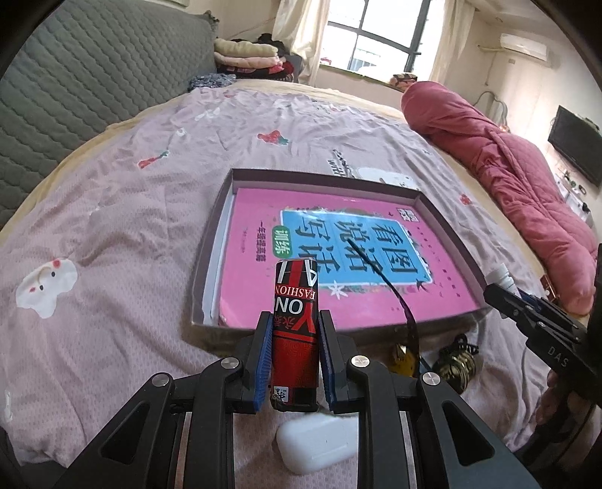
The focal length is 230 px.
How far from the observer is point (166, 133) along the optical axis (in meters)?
0.410

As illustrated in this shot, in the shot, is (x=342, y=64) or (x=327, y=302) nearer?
(x=327, y=302)

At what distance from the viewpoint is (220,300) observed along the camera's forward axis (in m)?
0.182

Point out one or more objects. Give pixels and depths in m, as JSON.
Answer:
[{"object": "bed", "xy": [113, 211], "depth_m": 0.213}, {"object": "pink workbook", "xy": [260, 226], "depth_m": 0.257}]

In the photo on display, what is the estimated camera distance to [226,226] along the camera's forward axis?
0.812 ft

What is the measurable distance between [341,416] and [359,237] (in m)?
0.196

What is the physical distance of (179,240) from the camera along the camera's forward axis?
22.3cm

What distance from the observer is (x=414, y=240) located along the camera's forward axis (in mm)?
287

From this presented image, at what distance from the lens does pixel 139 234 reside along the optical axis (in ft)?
0.699

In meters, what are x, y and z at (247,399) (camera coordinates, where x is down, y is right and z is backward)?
(0.045, -0.016, -0.062)

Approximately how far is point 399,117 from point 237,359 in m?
1.572

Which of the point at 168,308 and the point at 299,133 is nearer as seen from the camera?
the point at 168,308

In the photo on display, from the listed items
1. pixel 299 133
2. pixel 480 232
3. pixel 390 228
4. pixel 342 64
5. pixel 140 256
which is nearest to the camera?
pixel 140 256

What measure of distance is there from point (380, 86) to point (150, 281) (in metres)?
3.193

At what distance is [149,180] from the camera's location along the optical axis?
0.276 m

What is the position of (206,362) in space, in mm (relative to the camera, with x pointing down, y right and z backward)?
(71, -61, -137)

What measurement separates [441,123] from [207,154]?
3.200 feet

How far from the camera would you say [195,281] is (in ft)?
0.515
